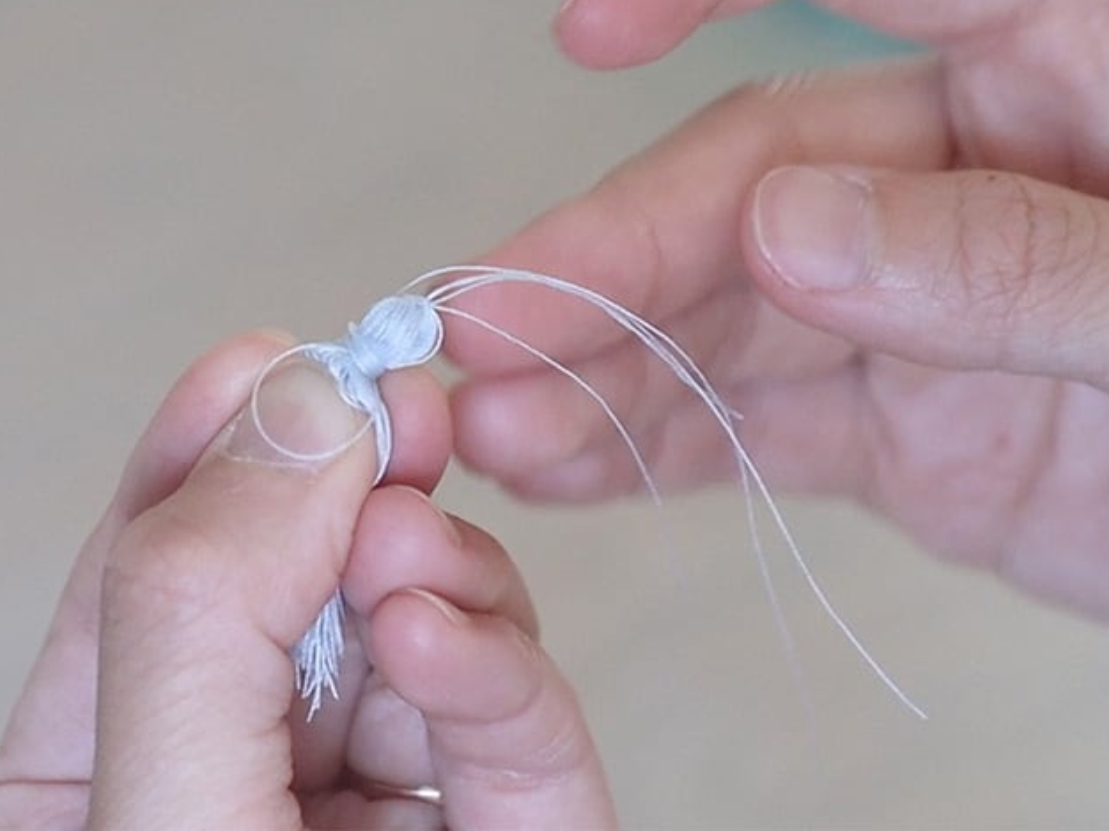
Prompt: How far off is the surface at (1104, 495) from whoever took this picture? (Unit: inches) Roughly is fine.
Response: roughly 14 in

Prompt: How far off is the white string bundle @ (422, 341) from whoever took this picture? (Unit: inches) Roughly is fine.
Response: roughly 11 in

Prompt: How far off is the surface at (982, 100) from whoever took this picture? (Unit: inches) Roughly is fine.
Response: roughly 14 in

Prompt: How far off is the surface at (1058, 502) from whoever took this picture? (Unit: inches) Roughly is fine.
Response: roughly 14 in

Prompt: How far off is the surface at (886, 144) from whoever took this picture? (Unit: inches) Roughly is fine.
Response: roughly 14 in

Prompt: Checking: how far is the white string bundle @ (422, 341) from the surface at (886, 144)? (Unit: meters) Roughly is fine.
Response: roughly 0.09 m

